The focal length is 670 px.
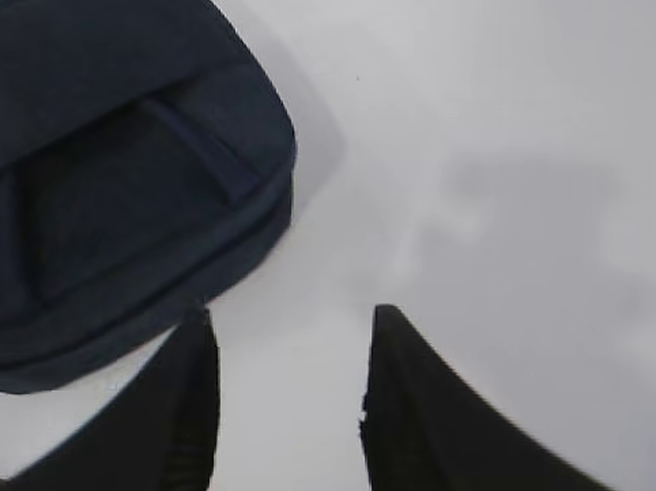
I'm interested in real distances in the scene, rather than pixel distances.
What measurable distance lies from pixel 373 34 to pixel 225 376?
0.314 meters

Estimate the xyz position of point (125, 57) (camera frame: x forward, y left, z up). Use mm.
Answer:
(365, 113, 105)

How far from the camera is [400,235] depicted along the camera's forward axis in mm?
463

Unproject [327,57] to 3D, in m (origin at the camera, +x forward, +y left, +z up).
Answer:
(0.543, 0.001, 0.154)

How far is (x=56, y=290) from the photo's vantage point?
311 mm

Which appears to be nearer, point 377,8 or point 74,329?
point 74,329

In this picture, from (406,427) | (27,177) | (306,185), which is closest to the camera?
(406,427)

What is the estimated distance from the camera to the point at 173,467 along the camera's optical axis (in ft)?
0.266

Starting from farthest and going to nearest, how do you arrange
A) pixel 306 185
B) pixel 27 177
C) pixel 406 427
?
pixel 306 185, pixel 27 177, pixel 406 427

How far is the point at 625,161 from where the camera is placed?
503 millimetres

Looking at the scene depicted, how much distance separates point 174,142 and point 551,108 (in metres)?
0.310

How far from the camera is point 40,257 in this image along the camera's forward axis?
0.318 metres

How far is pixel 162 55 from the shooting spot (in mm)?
369

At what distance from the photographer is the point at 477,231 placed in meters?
0.467

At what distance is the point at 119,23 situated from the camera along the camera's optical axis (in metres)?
0.379

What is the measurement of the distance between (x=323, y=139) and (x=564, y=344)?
21.8 cm

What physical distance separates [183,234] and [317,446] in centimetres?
14.9

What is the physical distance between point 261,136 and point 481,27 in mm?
293

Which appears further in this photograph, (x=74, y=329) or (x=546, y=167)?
(x=546, y=167)

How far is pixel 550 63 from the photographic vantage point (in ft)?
1.802

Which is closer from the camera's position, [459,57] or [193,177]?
[193,177]

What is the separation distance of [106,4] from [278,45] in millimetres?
185

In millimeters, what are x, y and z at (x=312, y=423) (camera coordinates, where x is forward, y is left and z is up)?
(397, 9, -104)
